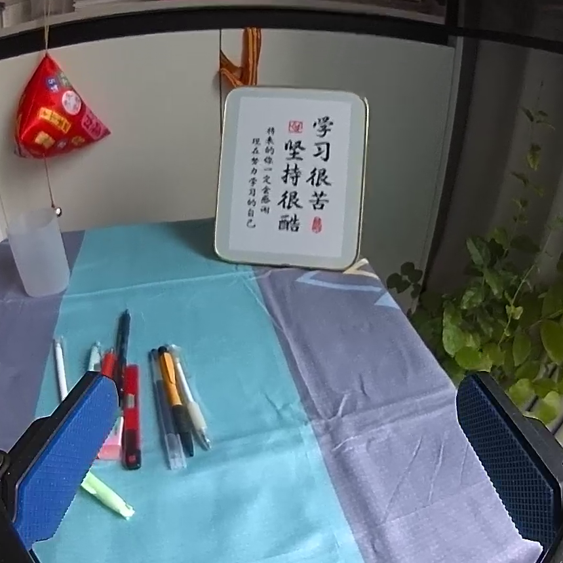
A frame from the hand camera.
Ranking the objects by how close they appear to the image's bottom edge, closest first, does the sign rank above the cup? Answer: no
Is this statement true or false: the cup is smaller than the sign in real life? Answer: true
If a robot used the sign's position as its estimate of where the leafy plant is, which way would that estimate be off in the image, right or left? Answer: left
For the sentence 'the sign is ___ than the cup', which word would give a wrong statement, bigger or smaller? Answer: smaller
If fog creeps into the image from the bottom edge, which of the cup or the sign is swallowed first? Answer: the cup
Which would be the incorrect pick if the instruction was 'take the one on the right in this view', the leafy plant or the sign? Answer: the sign
